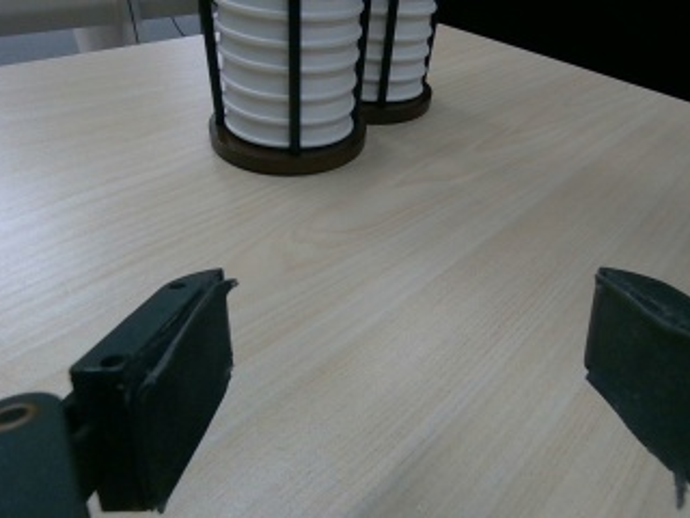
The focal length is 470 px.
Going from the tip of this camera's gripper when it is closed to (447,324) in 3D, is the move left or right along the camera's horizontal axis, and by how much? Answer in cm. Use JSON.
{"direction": "right", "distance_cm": 3.0}

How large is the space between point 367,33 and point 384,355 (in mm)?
206

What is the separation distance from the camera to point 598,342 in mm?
93

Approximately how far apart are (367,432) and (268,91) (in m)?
0.20

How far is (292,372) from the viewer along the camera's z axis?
185mm

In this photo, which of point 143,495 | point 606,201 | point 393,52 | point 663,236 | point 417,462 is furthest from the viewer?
point 393,52

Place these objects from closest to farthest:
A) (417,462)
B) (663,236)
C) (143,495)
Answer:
(143,495)
(417,462)
(663,236)

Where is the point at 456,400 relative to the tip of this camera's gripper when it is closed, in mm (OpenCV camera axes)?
(27, 47, 66)

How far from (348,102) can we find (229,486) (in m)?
0.23

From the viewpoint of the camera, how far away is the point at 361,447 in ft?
0.53

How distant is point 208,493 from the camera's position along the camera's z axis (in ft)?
0.49

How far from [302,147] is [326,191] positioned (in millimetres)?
33

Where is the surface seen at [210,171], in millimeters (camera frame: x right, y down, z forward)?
(-82, -54, 293)

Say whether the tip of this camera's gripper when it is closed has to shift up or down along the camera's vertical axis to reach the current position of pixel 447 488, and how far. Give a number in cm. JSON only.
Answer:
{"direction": "down", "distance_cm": 6.8}

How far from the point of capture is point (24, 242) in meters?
0.23

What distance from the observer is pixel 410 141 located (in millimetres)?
341

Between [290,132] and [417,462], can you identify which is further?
[290,132]

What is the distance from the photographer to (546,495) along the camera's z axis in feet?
0.50

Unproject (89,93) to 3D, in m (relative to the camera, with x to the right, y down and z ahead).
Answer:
(-0.194, -0.126, 0.366)

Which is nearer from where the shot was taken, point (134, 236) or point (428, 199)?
point (134, 236)

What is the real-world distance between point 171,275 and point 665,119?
443 mm

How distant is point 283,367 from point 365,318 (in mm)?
43

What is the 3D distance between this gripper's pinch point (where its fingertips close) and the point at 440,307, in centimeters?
10.7

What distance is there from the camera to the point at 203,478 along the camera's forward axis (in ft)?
0.50

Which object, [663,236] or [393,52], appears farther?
[393,52]

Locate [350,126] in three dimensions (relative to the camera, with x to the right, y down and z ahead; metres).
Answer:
(0.004, -0.088, 0.311)

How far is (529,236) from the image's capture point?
0.862 ft
